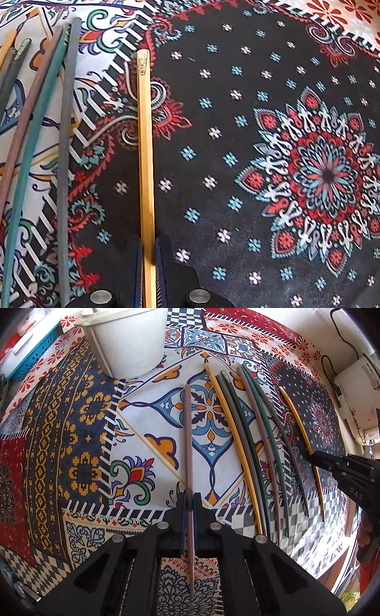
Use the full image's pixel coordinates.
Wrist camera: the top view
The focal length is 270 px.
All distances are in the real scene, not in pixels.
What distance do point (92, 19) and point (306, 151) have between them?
173mm

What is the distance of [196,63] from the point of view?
0.529ft

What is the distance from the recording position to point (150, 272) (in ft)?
0.380

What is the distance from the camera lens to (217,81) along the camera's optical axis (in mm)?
157

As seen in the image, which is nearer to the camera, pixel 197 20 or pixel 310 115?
pixel 310 115

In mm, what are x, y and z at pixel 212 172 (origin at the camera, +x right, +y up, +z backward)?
(12, -9, -139)

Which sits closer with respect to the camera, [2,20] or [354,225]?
[354,225]

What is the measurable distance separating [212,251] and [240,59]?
118 millimetres

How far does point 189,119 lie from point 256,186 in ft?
0.169

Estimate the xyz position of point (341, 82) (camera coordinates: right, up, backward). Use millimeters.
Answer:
(111, 53, -166)

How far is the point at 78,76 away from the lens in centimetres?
15.6

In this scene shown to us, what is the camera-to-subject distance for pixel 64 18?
0.174 m

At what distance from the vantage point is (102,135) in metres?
0.143

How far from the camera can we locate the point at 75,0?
0.182 metres

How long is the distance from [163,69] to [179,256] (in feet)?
0.358

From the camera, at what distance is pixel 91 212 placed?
129mm

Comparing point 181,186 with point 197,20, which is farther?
point 197,20
